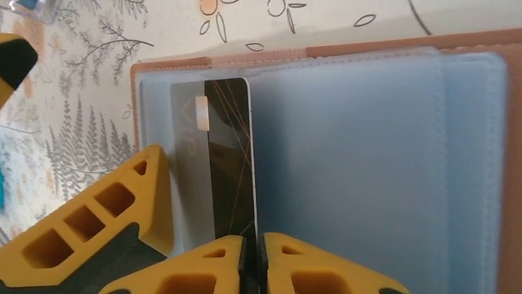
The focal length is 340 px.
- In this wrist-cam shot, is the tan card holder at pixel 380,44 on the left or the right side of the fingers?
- Right
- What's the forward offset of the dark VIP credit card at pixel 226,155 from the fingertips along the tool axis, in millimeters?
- 17 millimeters
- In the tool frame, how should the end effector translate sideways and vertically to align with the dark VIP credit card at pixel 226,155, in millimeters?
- 8 millimeters left and 21 millimeters up
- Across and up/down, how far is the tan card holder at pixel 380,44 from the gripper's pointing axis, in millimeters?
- 32 millimeters right and 53 millimeters up
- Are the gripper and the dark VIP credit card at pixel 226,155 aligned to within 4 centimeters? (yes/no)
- Yes
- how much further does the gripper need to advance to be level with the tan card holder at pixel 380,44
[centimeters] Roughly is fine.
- 2 centimeters
